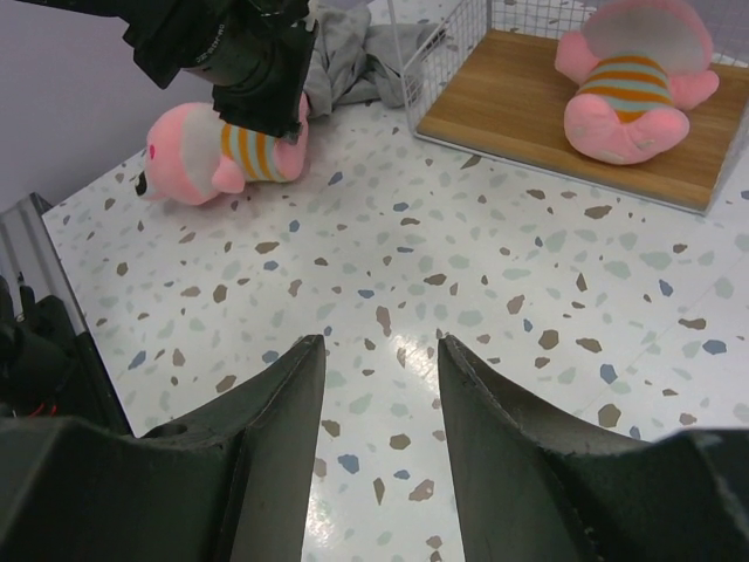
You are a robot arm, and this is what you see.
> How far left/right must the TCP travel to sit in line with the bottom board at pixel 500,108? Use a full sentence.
The sideways correction needed to align the end effector with the bottom board is 12.7 cm right.
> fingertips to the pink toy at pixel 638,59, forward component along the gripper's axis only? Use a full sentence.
Along the tool axis, the pink toy at pixel 638,59 sits beyond the tool tip by 32.5 cm.
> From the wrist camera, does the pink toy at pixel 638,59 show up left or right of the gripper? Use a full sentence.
With the gripper as reference, the pink toy at pixel 638,59 sits to the right.
